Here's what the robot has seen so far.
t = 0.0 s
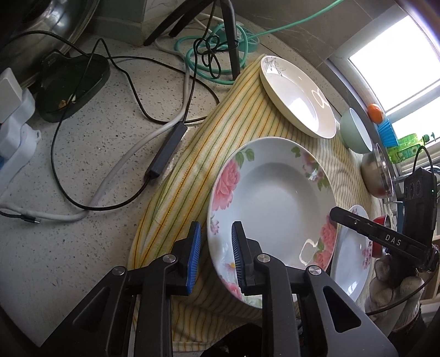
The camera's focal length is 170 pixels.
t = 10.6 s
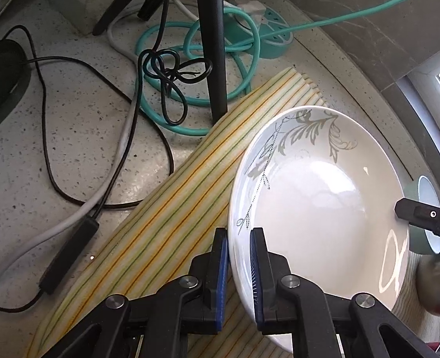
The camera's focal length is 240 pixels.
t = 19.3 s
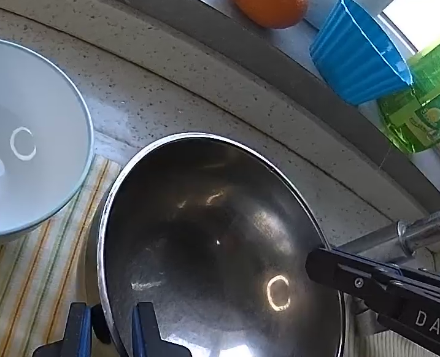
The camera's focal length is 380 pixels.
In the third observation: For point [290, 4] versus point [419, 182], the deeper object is point [419, 182].
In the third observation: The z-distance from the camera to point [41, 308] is 16.6 centimetres.
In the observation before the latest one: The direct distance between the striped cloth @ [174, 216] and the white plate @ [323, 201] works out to 11.5 centimetres.
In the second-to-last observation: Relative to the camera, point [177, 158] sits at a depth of 21.5 centimetres.
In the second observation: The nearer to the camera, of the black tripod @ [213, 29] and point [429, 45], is the black tripod @ [213, 29].
